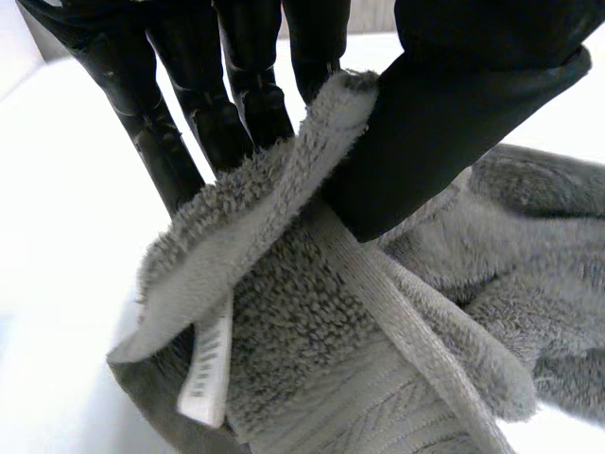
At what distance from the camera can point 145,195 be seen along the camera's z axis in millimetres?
319

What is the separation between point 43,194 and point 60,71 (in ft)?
1.10

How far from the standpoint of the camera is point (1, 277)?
0.855ft

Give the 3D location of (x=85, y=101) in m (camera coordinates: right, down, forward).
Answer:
(-0.276, -0.163, 0.467)

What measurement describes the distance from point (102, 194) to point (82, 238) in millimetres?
53

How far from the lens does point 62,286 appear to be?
0.833 feet

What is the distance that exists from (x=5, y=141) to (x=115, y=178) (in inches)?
6.80

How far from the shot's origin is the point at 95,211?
1.006 ft

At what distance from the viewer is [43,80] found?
1.740ft

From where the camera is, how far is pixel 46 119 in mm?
436

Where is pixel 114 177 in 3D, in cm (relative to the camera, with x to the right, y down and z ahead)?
(-17.4, -4.9, 34.0)

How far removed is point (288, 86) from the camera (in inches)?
19.23

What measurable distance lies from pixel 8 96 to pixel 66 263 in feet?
1.24

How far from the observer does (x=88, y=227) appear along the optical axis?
0.962 feet

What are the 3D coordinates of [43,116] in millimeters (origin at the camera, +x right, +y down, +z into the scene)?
(-312, -136, 441)

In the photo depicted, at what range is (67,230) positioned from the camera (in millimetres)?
292
